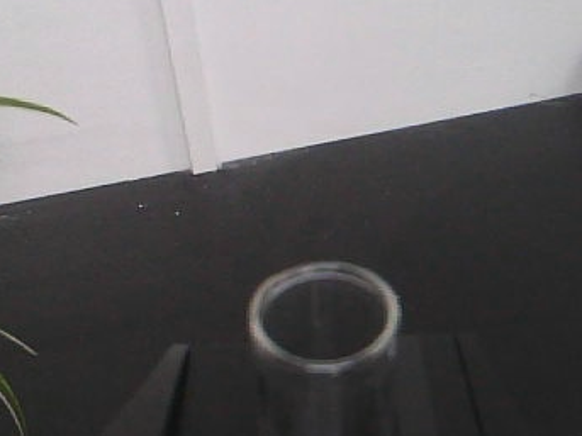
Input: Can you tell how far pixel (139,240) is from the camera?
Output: 73.6cm
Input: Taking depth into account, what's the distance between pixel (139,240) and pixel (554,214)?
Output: 35.5cm
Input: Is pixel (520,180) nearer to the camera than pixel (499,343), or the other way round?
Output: pixel (499,343)
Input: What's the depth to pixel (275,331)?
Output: 9.6cm
